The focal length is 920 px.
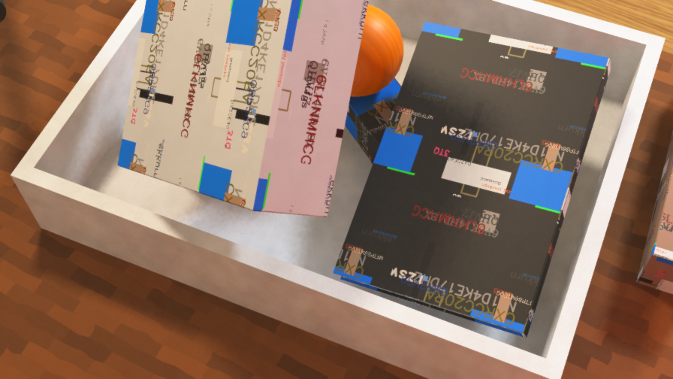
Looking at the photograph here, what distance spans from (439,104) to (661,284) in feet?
0.685

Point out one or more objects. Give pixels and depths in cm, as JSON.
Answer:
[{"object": "book", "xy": [475, 175], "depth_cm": 64.8}]

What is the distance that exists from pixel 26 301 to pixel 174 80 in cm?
21.4

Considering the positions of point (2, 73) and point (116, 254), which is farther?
point (2, 73)

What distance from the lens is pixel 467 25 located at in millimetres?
772

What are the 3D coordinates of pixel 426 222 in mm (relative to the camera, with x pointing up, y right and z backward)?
(-23, 63, -646)

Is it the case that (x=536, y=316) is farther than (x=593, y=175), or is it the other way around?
(x=593, y=175)

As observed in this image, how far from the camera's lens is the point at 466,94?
0.670 meters

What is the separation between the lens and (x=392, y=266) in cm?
64.3

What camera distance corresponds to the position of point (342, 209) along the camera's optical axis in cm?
72.0

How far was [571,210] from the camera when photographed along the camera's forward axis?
28.18 inches

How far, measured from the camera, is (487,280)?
621 mm

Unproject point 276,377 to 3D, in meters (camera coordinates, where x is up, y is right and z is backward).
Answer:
(-0.132, -0.042, -0.651)

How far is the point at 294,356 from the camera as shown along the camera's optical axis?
0.659m

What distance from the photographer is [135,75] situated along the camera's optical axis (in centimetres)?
63.9

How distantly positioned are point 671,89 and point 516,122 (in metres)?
0.206

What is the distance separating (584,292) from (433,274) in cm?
10.1
